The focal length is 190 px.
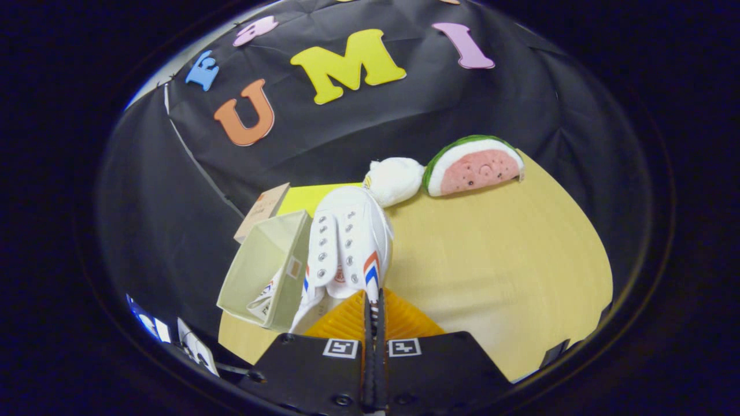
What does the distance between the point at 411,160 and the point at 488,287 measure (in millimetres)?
428

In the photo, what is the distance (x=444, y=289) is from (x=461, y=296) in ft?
0.121

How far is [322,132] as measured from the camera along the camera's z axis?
25.68 inches

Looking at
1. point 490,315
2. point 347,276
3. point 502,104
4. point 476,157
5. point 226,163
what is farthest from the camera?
point 226,163

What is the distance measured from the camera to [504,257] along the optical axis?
12.04 inches

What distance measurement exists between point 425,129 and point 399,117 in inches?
4.62

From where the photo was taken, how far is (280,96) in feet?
1.686

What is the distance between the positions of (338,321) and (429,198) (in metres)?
0.505

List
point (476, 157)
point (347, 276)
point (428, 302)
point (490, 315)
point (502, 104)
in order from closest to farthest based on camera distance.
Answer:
point (347, 276) < point (490, 315) < point (428, 302) < point (476, 157) < point (502, 104)

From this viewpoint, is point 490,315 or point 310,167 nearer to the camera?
point 490,315

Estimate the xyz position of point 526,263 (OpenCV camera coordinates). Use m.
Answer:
(0.308, 0.119, 0.269)

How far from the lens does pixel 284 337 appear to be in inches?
2.49

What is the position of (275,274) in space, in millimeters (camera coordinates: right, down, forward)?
(-276, 195, 435)

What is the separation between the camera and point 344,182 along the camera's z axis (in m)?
0.812

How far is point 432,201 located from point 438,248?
19.3 cm

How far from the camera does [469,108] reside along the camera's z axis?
560 millimetres

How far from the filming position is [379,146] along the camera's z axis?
27.69 inches

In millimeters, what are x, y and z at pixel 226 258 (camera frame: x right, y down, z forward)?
(-796, 281, 722)

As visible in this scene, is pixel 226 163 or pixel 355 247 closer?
pixel 355 247

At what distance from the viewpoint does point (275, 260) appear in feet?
1.504

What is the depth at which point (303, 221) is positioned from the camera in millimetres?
361

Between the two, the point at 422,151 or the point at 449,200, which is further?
the point at 422,151

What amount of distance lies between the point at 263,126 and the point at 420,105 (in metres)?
0.641
